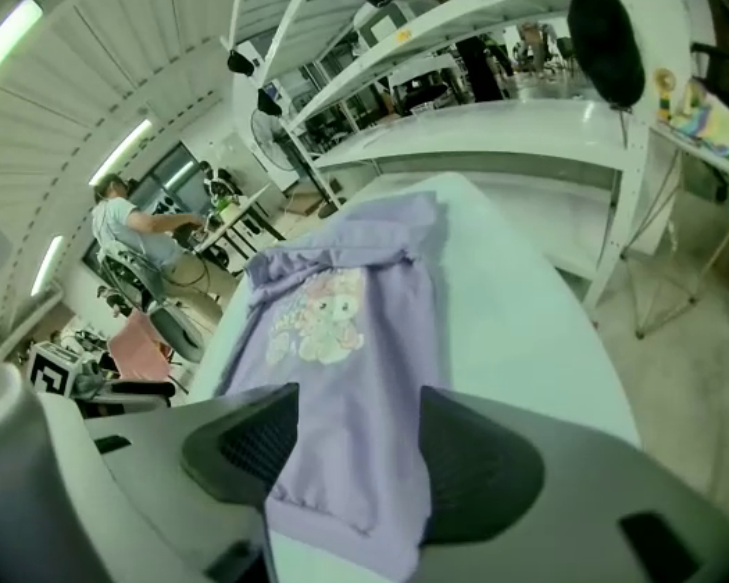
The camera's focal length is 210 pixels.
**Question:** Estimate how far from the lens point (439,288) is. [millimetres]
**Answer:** Approx. 230 mm.

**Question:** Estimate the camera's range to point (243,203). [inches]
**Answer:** Approx. 48.5 in.

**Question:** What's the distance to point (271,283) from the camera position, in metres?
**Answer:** Approx. 0.385 m.

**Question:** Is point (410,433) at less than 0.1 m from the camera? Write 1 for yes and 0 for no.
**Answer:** 0

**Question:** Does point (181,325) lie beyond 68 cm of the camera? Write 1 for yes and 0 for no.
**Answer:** 1

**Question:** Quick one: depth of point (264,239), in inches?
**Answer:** Approx. 124.3 in.

